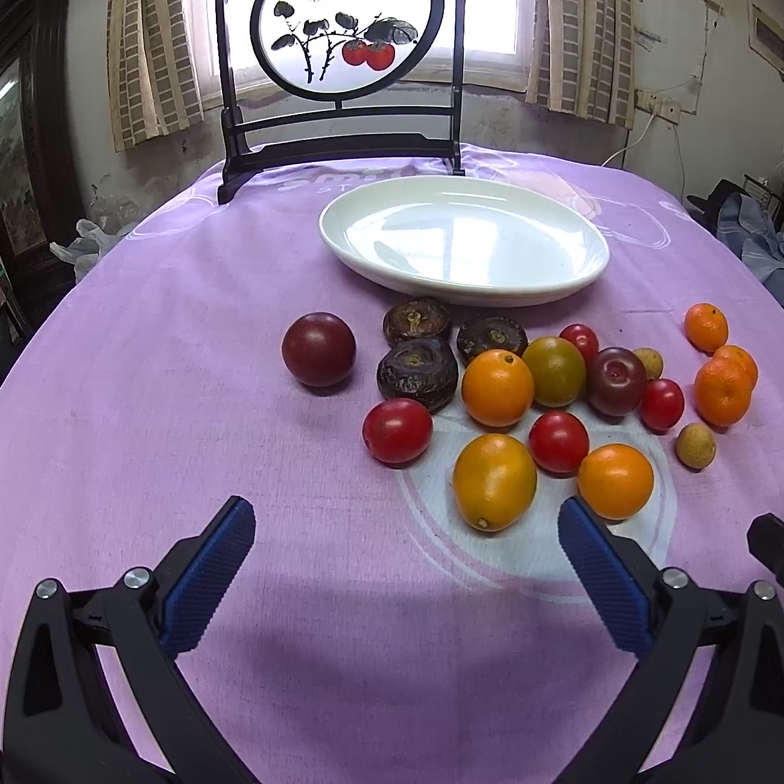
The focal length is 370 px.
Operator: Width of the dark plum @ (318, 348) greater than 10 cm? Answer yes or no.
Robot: No
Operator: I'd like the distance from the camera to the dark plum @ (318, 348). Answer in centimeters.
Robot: 18.7 cm
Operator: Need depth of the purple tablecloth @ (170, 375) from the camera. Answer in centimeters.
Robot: 21.3 cm
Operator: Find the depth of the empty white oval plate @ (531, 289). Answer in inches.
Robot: 8.3 in
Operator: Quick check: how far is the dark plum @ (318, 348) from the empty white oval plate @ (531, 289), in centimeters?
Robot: 13.1 cm
